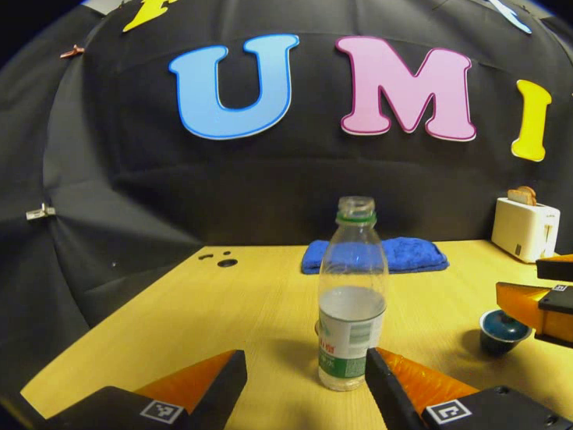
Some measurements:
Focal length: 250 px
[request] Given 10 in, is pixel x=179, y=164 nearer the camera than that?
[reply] no
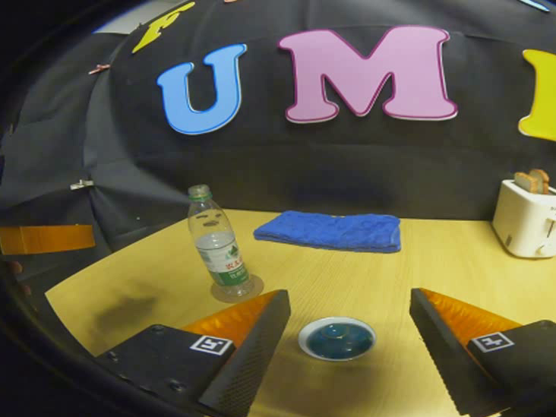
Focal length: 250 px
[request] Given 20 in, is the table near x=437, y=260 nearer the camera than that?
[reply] yes
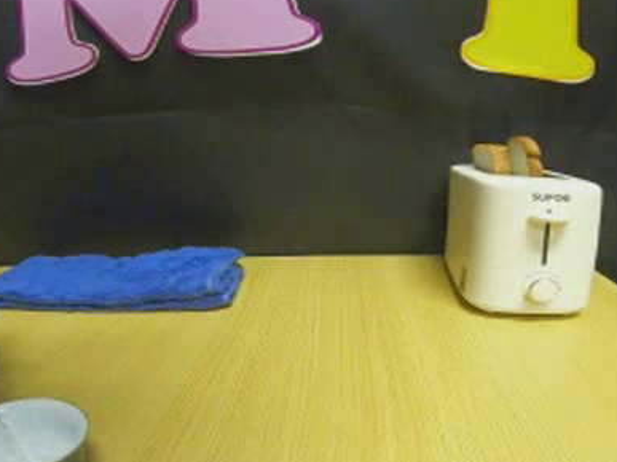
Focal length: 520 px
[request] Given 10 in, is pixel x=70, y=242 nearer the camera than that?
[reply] no
